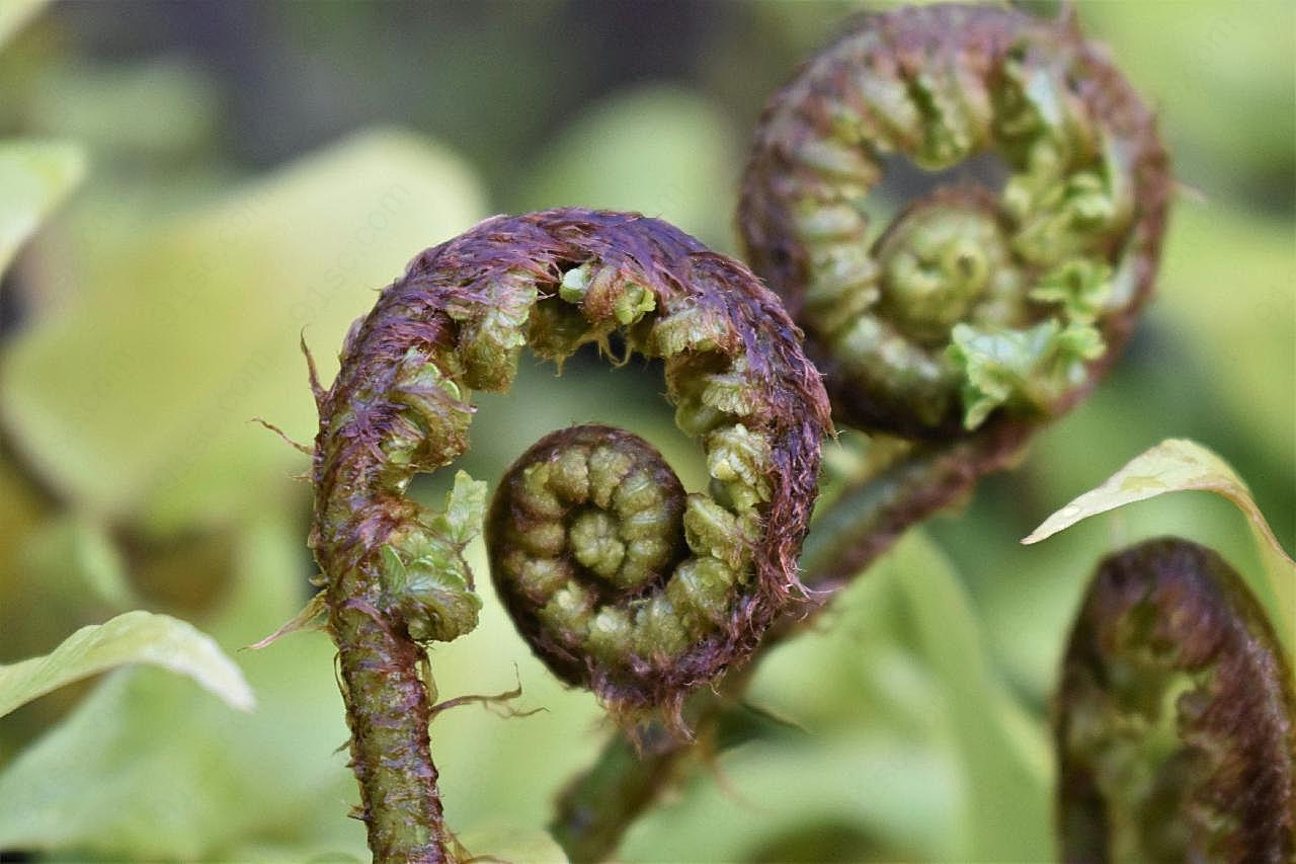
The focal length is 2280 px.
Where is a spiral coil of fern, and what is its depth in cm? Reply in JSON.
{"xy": [565, 489], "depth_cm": 14.2}
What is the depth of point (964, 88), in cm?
16.1
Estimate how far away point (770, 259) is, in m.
0.16
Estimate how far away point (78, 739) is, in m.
0.20
